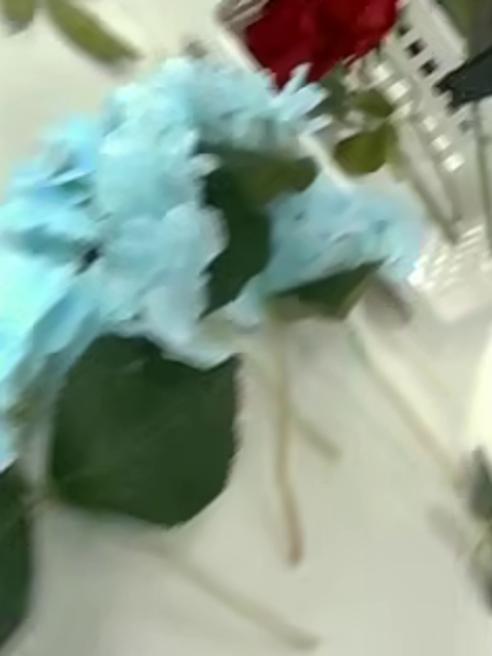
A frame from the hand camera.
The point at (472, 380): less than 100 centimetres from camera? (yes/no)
Yes
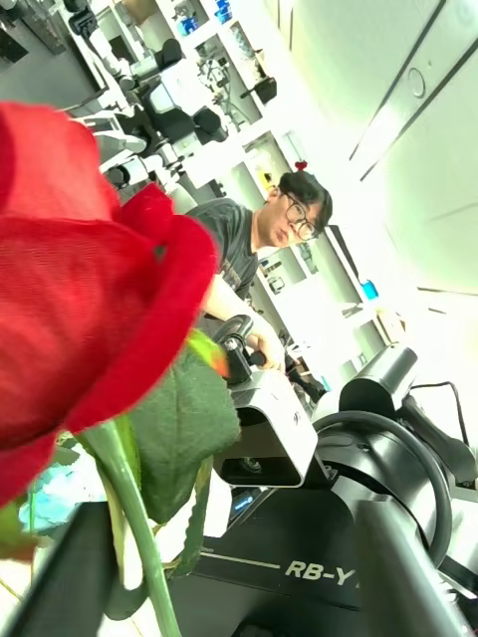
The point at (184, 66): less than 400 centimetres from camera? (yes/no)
Yes
